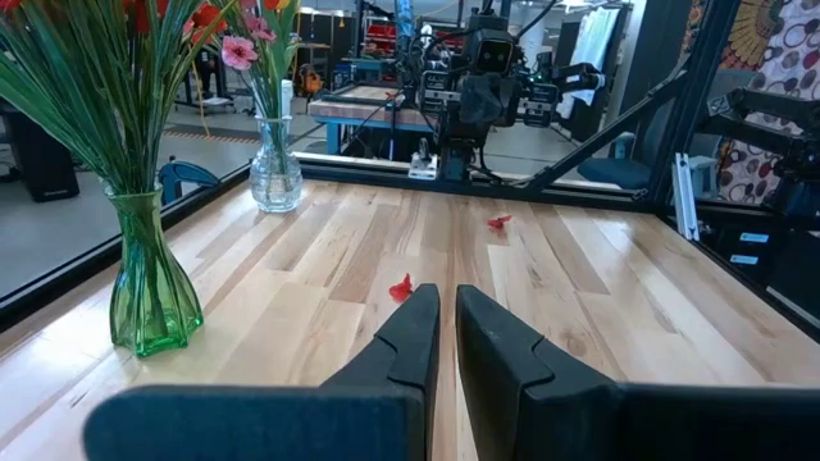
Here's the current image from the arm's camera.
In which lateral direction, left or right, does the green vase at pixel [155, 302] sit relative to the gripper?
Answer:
left
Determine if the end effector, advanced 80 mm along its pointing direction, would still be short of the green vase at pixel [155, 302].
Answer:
yes
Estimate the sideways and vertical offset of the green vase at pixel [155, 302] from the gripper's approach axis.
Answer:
left 207 mm; down 101 mm
